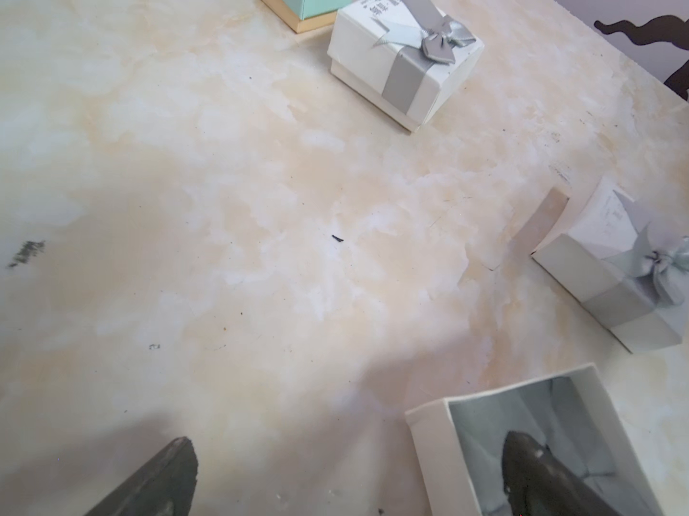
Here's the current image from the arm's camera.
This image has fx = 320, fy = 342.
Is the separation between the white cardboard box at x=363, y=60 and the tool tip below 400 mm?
Yep
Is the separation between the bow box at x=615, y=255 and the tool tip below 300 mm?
Yep
